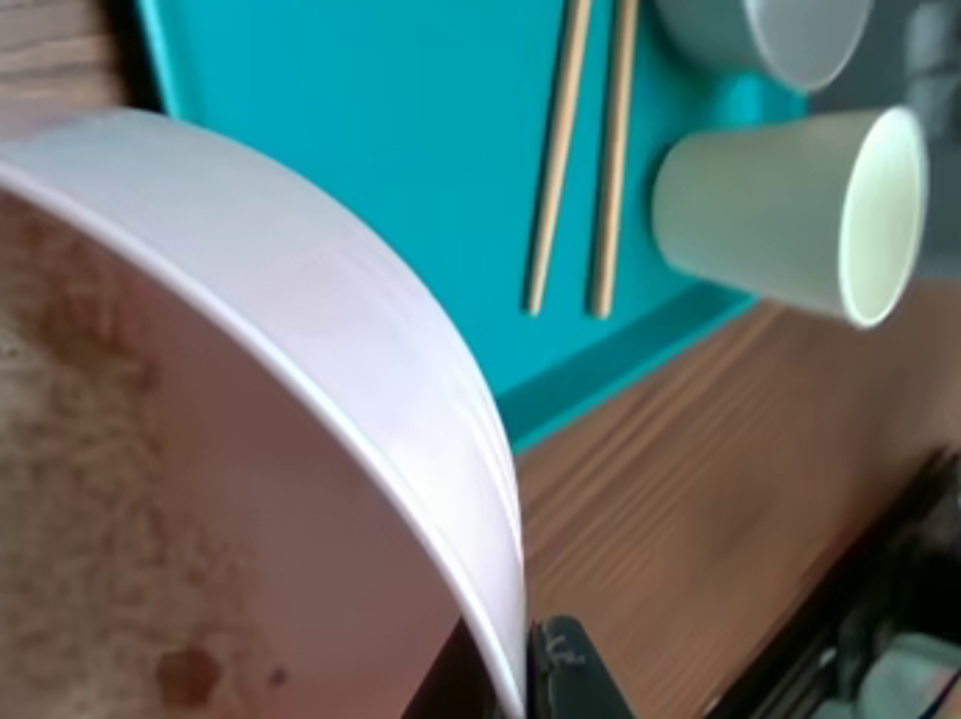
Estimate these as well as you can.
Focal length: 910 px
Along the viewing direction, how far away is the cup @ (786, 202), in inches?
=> 12.3
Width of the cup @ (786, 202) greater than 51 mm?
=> Yes.
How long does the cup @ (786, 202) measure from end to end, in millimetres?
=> 100
